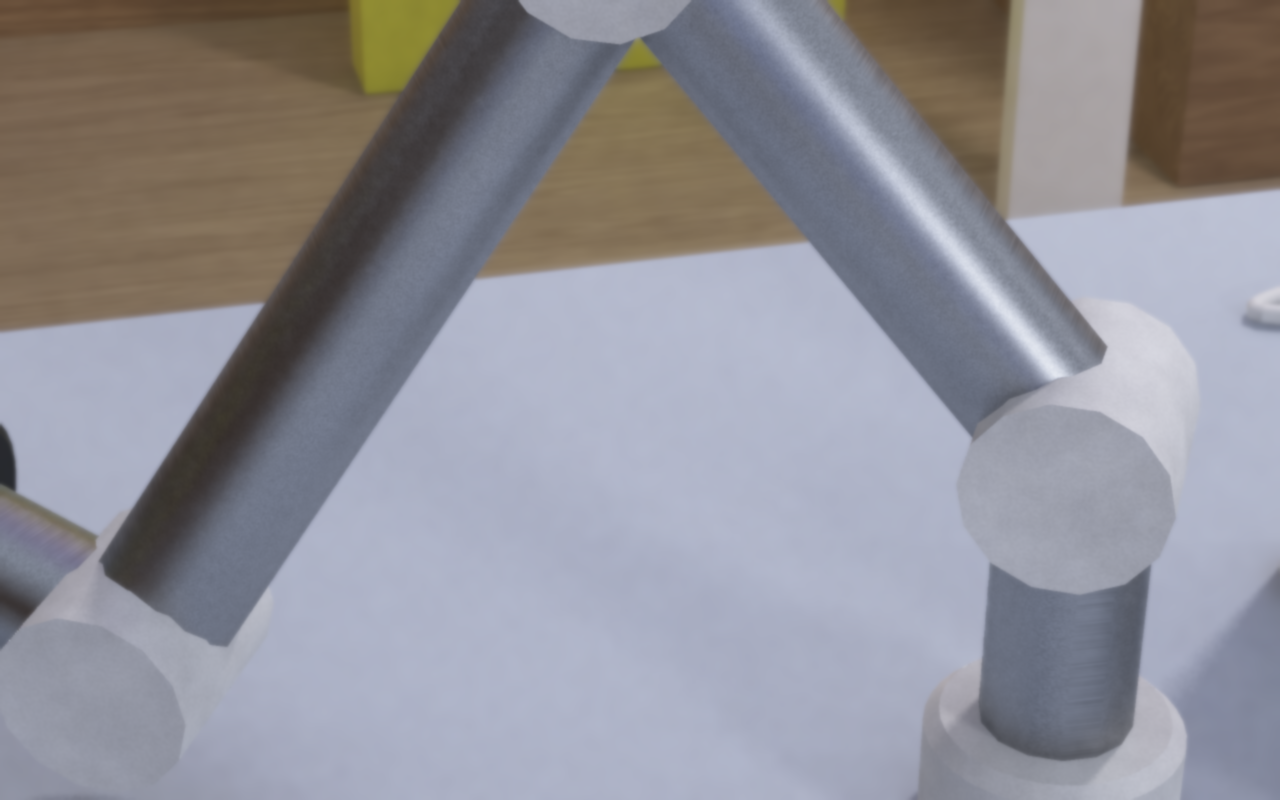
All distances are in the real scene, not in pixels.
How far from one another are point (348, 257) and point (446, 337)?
0.314 meters

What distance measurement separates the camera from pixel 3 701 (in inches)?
26.96

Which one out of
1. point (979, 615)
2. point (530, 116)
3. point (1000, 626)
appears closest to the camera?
point (530, 116)

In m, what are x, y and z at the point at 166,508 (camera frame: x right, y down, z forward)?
(-0.116, 0.027, 0.672)

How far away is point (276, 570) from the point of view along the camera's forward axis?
2.247ft

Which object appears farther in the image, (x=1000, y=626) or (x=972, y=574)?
(x=972, y=574)

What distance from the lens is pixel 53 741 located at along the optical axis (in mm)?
687

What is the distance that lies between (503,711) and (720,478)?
14.2 cm

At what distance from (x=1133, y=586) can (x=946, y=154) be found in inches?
4.66

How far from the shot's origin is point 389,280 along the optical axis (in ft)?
2.118

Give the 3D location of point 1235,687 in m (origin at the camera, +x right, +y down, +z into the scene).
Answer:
(0.170, 0.082, 0.779)

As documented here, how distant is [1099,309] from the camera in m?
0.675

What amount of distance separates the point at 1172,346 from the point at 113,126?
2391 millimetres

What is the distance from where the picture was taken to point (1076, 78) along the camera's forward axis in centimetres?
265.8

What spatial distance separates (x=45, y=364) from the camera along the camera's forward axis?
94.2 cm

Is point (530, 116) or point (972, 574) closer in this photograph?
point (530, 116)

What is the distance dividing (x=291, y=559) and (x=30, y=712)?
0.161 meters

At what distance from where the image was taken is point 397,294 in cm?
64.7

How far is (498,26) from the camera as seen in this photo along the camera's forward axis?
626 millimetres

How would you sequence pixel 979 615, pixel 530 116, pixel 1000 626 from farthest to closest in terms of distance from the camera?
pixel 979 615 > pixel 1000 626 > pixel 530 116

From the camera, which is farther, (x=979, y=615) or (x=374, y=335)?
(x=979, y=615)

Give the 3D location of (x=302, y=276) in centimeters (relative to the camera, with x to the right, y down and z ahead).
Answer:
(-8.1, -3.0, 65.4)

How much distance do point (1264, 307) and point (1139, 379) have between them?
33.3 centimetres
